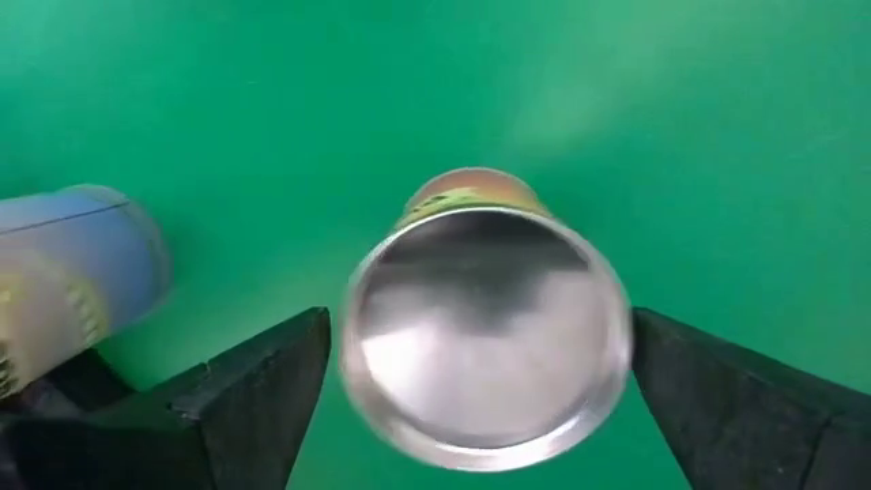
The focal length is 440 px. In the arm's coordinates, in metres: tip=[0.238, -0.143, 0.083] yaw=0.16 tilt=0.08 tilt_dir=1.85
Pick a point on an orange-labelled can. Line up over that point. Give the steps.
Orange-labelled can: at (485, 339)
Going straight down, the gripper lands at: (480, 325)
Offset right in the picture ≈ 0.000 m
Offset up in the picture ≈ 0.000 m
Picture right, in the arm's axes = (cos(yaw), sin(yaw)) = (cos(0.16), sin(0.16)) = (0.987, 0.159)
Picture up, in the arm's axes = (-sin(yaw), cos(yaw)) = (-0.159, 0.987)
Move = offset right × picture right + offset up × picture up = 0.000 × (0.987, 0.159) + 0.000 × (-0.159, 0.987) = (0.000, 0.000) m
New position = tip + move = (0.238, -0.143) + (0.000, 0.000) = (0.238, -0.143) m
Length of the move = √(0.000² + 0.000²) = 0.000 m
Lined up to begin with (within 0.02 m)? 0.000 < 0.02, so yes
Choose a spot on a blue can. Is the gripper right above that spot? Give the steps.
Blue can: at (68, 294)
Going straight down, the gripper lands at: (480, 325)
Offset right in the picture ≈ -0.148 m
Offset up in the picture ≈ -0.012 m (as if seen from straight overhead; perspective puts the point's pixel above the landing spot)
Picture right, in the arm's axes = (cos(yaw), sin(yaw)) = (cos(0.16), sin(0.16)) = (0.987, 0.159)
Picture up, in the arm's axes = (-sin(yaw), cos(yaw)) = (-0.159, 0.987)
Move = offset right × picture right + offset up × picture up = -0.148 × (0.987, 0.159) + (-0.012) × (-0.159, 0.987) = (-0.144, -0.035) m
New position = tip + move = (0.238, -0.143) + (-0.144, -0.035) = (0.094, -0.178) m
Length of the move = √((-0.144)² + (-0.035)²) = 0.148 m
Lined up (within 0.02 m)? 0.148 ≥ 0.02, so no
